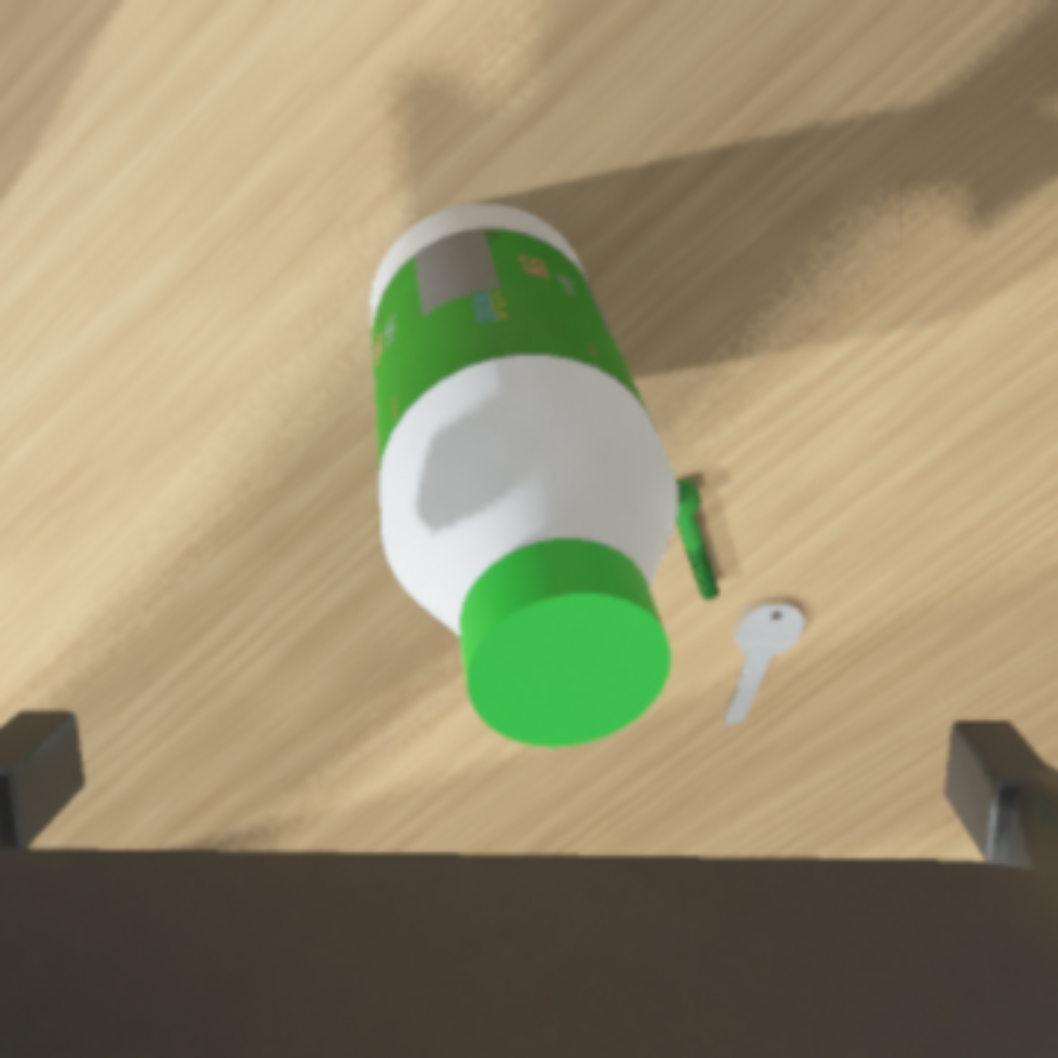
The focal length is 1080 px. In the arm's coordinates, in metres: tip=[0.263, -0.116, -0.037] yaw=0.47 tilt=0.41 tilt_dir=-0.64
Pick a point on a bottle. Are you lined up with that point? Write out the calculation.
Bottle: pixel (521, 474)
Where the gripper would land: (494, 650)
Error right in the image ≈ 0.008 m
Error up in the image ≈ 0.012 m
Image right, in the arm's axes = (cos(yaw), sin(yaw)) = (cos(0.47), sin(0.47)) = (0.892, 0.453)
Image up, in the arm's axes = (-sin(yaw), cos(yaw)) = (-0.453, 0.892)
Move = error right × image right + error up × image up = 0.008 × (0.892, 0.453) + 0.012 × (-0.453, 0.892) = (0.002, 0.014) m
New position = tip + move = (0.263, -0.116) + (0.002, 0.014) = (0.265, -0.102) m
Distance to move = √(0.002² + 0.014²) = 0.014 m
Lined up (within 0.02 m)? 0.014 < 0.02, so yes
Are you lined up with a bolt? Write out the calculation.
Bolt: pixel (695, 539)
Where the gripper would land: (494, 650)
Error right in the image ≈ 0.065 m
Error up in the image ≈ -0.075 m, ignoring height (the point only appears above the landing spot because of the viewpoint)
Image right, in the arm's axes = (cos(yaw), sin(yaw)) = (cos(0.47), sin(0.47)) = (0.892, 0.453)
Image up, in the arm's axes = (-sin(yaw), cos(yaw)) = (-0.453, 0.892)
Move = error right × image right + error up × image up = 0.065 × (0.892, 0.453) + (-0.075) × (-0.453, 0.892) = (0.092, -0.037) m
New position = tip + move = (0.263, -0.116) + (0.092, -0.037) = (0.355, -0.153) m
Distance to move = √(0.092² + (-0.037)²) = 0.099 m
Lined up (within 0.02 m)? 0.099 ≥ 0.02, so no
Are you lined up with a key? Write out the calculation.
Key: pixel (759, 642)
Where the gripper would land: (494, 650)
Error right in the image ≈ 0.089 m
Error up in the image ≈ -0.120 m
Image right, in the arm's axes = (cos(yaw), sin(yaw)) = (cos(0.47), sin(0.47)) = (0.892, 0.453)
Image up, in the arm's axes = (-sin(yaw), cos(yaw)) = (-0.453, 0.892)
Move = error right × image right + error up × image up = 0.089 × (0.892, 0.453) + (-0.120) × (-0.453, 0.892) = (0.134, -0.067) m
New position = tip + move = (0.263, -0.116) + (0.134, -0.067) = (0.397, -0.183) m
Distance to move = √(0.134² + (-0.067)²) = 0.150 m
Lined up (within 0.02 m)? 0.150 ≥ 0.02, so no
